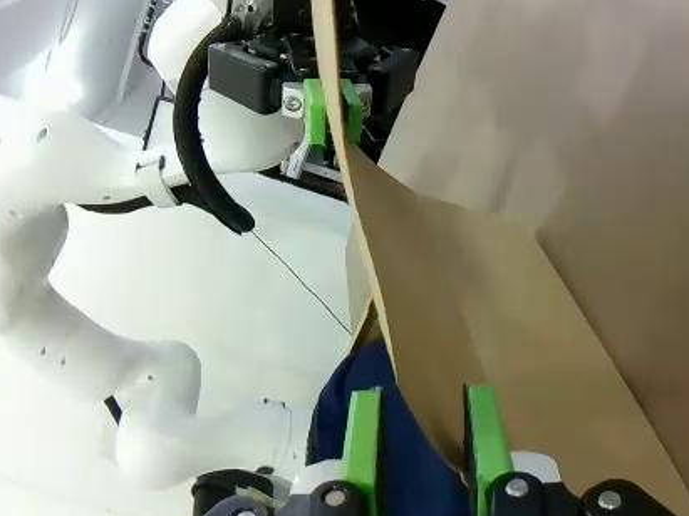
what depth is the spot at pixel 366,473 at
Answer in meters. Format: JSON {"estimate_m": 0.114}
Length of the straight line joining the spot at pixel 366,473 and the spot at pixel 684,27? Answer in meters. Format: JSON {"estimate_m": 0.302}
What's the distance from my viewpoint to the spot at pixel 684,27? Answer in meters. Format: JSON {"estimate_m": 0.282}
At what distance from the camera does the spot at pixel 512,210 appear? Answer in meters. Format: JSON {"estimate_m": 0.436}
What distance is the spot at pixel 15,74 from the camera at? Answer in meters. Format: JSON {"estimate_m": 3.343}
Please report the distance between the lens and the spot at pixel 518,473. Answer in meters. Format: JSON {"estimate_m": 0.103}
